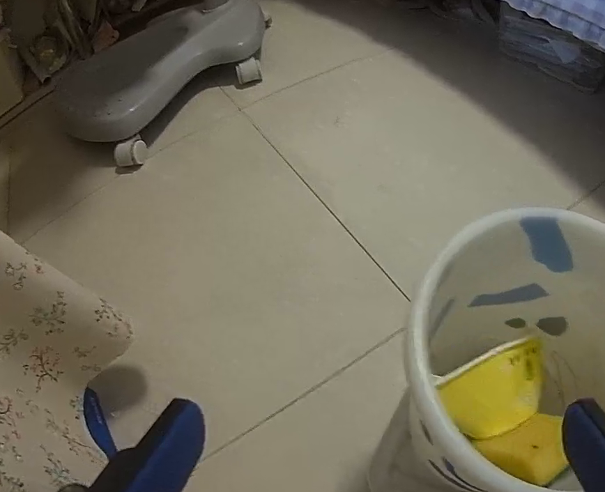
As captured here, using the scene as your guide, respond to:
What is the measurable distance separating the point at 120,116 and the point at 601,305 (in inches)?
33.00

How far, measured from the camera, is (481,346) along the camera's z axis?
36.3cm

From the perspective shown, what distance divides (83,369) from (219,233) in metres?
0.311

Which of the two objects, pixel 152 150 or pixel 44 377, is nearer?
pixel 44 377

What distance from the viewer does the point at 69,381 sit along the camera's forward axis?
0.435 meters

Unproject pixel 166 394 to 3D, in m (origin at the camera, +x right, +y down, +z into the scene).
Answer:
(-0.190, 0.193, 0.536)

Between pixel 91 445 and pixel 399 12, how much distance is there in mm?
1208

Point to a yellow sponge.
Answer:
(521,448)

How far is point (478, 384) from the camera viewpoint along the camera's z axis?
0.295 m

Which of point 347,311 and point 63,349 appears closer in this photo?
point 63,349

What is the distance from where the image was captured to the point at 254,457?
0.471 m

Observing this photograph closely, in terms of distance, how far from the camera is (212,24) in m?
0.927

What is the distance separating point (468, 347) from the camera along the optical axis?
0.361 m

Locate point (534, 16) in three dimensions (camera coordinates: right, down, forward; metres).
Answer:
(0.377, -0.413, 0.589)

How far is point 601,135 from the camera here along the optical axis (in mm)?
696

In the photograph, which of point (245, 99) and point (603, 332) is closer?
point (603, 332)

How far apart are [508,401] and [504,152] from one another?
1.749ft

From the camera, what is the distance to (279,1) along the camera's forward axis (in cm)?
121.8
